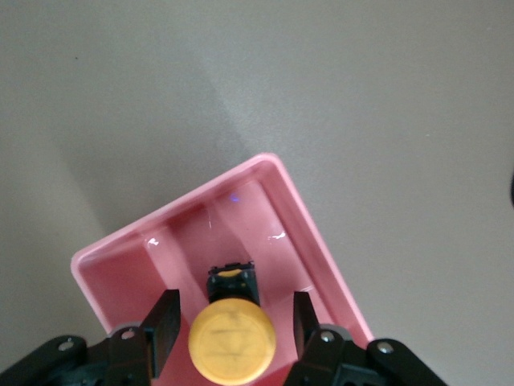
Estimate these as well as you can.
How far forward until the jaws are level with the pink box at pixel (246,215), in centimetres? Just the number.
5.5
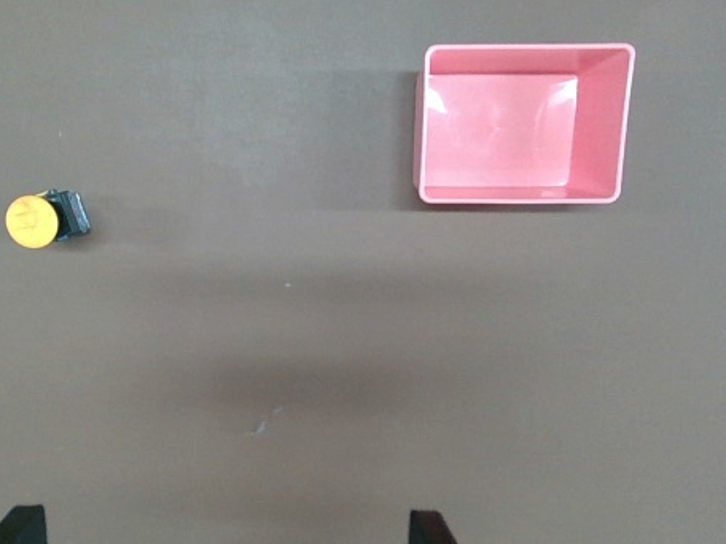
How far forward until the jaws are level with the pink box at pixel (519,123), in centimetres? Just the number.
35.5
